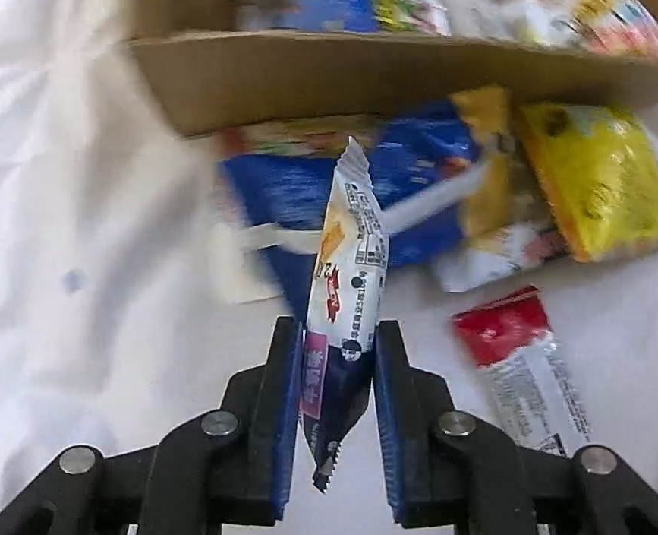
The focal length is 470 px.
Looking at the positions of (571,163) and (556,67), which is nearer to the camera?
(556,67)

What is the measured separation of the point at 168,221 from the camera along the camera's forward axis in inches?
7.64

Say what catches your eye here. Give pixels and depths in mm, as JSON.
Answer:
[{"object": "white-clothed table", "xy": [14, 185], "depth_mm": 185}, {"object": "white-and-purple wafer packet", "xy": [344, 291], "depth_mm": 115}, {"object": "cardboard box", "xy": [431, 86], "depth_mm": 162}, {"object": "yellow bag", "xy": [598, 192], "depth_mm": 164}, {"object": "blue bag", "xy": [408, 185], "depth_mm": 159}]

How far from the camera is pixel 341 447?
17.9 cm

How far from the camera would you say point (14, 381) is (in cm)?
17.0

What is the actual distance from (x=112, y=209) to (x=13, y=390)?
0.314ft

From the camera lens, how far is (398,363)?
0.331 ft

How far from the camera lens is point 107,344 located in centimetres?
18.1

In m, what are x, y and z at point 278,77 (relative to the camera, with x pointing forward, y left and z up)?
(0.147, 0.017, 0.063)

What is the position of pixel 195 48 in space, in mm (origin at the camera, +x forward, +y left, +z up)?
(120, 39, 62)

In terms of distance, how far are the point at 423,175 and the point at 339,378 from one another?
8.2 centimetres

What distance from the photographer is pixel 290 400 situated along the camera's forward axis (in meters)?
0.092

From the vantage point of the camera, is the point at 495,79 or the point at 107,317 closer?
the point at 495,79

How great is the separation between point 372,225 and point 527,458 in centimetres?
6.9

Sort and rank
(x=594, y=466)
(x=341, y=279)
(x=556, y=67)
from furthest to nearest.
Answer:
(x=556, y=67) → (x=341, y=279) → (x=594, y=466)

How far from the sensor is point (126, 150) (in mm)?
198

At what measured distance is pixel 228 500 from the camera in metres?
0.070

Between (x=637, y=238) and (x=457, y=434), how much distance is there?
0.144 metres
